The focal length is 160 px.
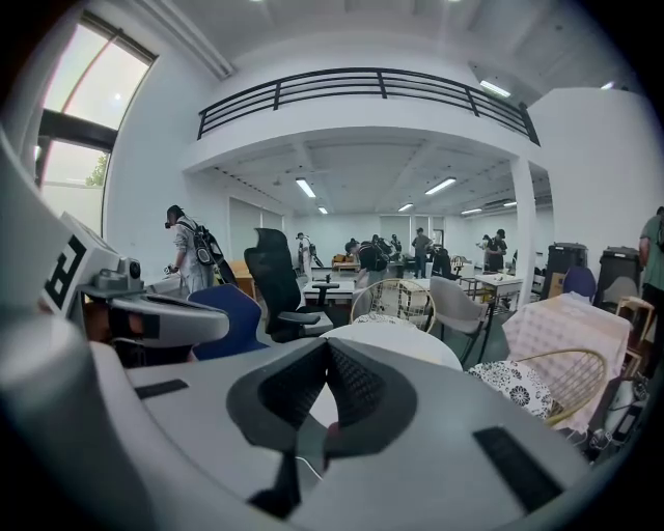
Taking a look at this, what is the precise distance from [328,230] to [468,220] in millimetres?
5043

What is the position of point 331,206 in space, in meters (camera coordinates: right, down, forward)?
(0.009, -1.877, 5.014)

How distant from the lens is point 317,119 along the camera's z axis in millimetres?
1437

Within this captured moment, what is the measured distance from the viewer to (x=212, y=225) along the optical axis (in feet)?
8.761

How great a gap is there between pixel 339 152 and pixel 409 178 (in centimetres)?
193.0

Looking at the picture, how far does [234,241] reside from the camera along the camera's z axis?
3490 mm

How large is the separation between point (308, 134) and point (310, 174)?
5.931 ft

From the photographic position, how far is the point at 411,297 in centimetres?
170.1

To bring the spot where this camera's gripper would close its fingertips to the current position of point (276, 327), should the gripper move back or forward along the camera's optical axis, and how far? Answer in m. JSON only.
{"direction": "forward", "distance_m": 0.859}

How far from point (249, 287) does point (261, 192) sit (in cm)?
297.8

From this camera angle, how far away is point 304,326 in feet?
3.087

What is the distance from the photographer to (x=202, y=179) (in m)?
2.238

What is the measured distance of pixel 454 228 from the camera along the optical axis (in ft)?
14.837

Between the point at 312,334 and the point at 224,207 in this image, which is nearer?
the point at 312,334

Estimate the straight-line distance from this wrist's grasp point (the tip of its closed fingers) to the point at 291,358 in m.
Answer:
0.036

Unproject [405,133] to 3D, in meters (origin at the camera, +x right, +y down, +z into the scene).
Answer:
(0.882, -1.558, 1.452)

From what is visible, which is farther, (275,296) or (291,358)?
(275,296)

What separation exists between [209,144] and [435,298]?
3.280m

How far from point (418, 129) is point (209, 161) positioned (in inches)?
111.81

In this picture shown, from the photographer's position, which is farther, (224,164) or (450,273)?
(450,273)

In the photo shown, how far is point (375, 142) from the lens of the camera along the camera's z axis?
6.814ft

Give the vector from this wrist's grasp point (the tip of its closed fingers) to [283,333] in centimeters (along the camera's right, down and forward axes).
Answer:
(-29.9, 39.9, 83.6)

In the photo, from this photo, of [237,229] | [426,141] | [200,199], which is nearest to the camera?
[426,141]

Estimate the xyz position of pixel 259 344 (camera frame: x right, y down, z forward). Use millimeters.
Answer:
(-433, 495, 846)

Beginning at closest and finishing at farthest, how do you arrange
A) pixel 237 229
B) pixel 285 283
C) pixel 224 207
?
pixel 285 283 → pixel 224 207 → pixel 237 229

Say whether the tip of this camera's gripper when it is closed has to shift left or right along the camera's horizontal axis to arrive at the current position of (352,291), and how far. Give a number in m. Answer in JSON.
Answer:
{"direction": "right", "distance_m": 0.245}

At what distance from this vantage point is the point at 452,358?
1.185 feet
